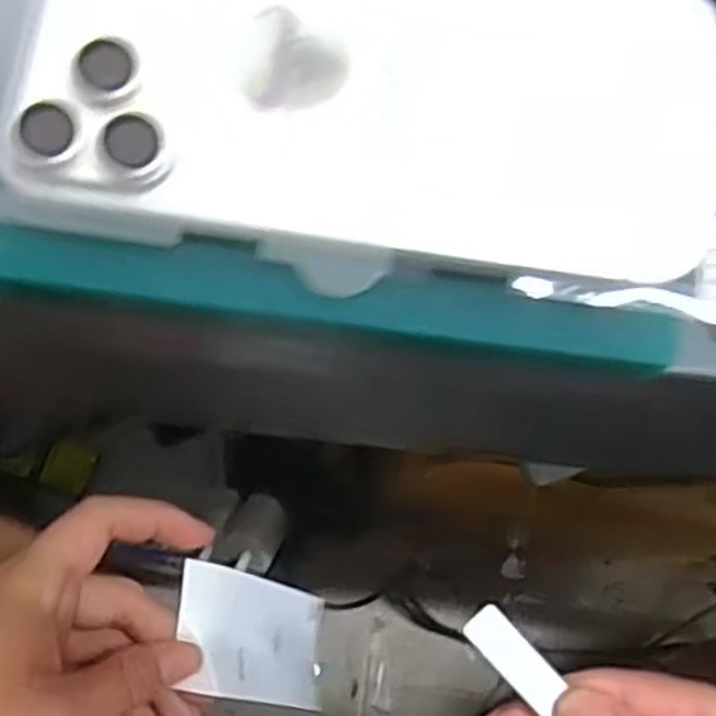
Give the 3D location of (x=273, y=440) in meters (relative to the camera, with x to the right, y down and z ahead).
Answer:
(-0.067, 0.066, 0.690)

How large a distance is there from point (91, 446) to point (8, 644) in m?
0.413

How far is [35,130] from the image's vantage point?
0.647 ft

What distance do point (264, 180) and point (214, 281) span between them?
2.5cm

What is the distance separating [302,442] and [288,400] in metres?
0.035

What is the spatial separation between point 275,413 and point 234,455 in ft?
0.155

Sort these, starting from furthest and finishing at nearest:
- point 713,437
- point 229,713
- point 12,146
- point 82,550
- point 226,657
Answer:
point 229,713, point 713,437, point 226,657, point 82,550, point 12,146

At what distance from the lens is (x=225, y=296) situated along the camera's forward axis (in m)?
0.199

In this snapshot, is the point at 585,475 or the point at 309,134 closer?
the point at 309,134

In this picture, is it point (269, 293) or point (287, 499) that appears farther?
point (287, 499)

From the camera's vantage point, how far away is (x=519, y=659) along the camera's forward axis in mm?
265

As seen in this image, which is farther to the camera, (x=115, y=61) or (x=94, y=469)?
(x=94, y=469)

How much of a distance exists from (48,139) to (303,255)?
0.206 ft

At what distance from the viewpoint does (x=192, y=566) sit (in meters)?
0.367

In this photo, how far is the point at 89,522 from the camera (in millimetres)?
330

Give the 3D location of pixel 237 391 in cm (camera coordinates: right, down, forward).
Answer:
(-9.5, 2.6, 68.6)

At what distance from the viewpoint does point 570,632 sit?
0.920 metres

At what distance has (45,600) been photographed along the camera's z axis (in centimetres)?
30.7

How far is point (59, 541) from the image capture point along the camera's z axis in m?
0.318

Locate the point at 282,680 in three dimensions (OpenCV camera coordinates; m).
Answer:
(-0.035, 0.148, 0.391)

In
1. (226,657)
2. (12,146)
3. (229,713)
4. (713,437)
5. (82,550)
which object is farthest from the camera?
(229,713)

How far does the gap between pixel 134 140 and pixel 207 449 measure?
1.680ft

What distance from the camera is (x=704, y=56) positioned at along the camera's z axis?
216 mm
